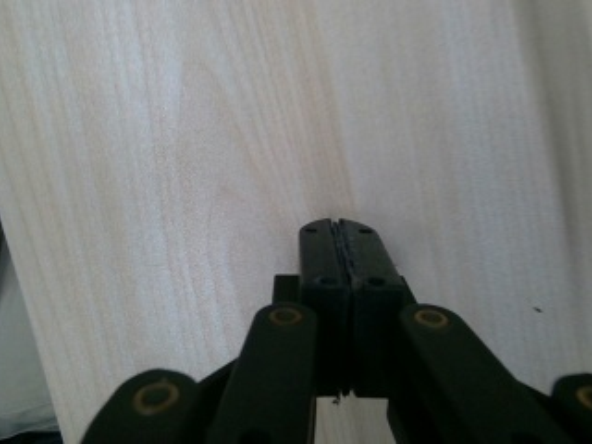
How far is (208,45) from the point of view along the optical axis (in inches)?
4.44

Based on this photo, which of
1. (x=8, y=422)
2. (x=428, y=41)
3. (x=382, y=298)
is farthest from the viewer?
(x=8, y=422)

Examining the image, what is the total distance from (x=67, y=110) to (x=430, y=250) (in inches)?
4.45

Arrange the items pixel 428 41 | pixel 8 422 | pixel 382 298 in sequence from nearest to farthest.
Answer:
pixel 382 298 < pixel 428 41 < pixel 8 422

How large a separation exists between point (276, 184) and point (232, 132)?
19 mm

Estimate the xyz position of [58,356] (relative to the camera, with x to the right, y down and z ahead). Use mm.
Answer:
(-74, 42, 124)

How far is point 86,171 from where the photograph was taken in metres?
0.12

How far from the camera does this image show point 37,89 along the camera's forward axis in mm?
116

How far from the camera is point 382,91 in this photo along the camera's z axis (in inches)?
4.40

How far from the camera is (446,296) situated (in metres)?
0.12

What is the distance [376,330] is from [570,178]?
79 mm

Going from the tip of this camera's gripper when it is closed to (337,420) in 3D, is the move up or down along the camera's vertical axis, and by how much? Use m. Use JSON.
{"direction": "down", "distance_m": 0.054}

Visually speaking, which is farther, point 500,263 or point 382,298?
point 500,263

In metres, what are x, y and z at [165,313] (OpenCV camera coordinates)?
(-0.040, 0.028, 0.121)

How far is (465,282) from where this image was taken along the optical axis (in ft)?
0.38

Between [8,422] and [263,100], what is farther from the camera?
[8,422]

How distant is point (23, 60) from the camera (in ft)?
0.38

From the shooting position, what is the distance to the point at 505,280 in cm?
11.5

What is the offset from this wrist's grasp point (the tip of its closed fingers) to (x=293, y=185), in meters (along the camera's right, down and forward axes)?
(-0.009, -0.017, 0.003)

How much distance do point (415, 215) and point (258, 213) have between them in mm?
45

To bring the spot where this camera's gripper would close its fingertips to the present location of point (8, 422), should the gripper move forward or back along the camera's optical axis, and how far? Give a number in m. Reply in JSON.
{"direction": "forward", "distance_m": 0.098}

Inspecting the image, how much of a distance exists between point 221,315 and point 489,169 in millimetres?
88

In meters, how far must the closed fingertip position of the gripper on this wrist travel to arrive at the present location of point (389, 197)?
0.02

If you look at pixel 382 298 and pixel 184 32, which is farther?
pixel 184 32

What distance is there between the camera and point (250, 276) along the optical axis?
11.9 centimetres

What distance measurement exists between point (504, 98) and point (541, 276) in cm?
5.1

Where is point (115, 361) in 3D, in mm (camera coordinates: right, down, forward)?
(-56, 43, 124)
